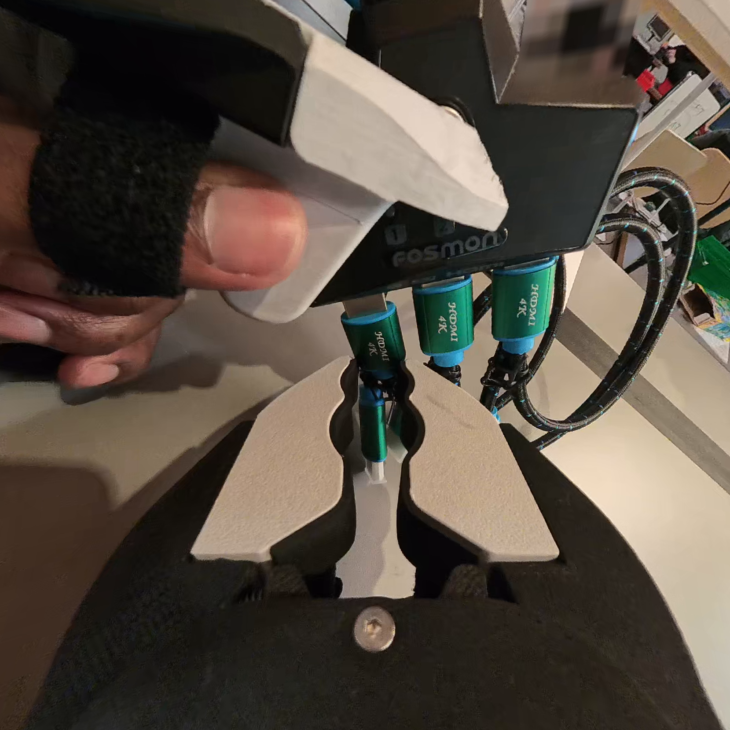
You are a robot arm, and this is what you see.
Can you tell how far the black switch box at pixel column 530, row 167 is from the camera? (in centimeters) That's 8.8 cm.
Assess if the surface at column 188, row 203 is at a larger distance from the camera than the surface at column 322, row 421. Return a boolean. false
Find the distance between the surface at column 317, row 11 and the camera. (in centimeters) I'd estimate 34.9 cm.
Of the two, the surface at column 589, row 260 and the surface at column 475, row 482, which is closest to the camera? The surface at column 475, row 482, by the look of it.
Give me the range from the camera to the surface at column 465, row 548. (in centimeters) About 6.2 cm from the camera.
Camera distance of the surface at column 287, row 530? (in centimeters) 6.6 cm, roughly.
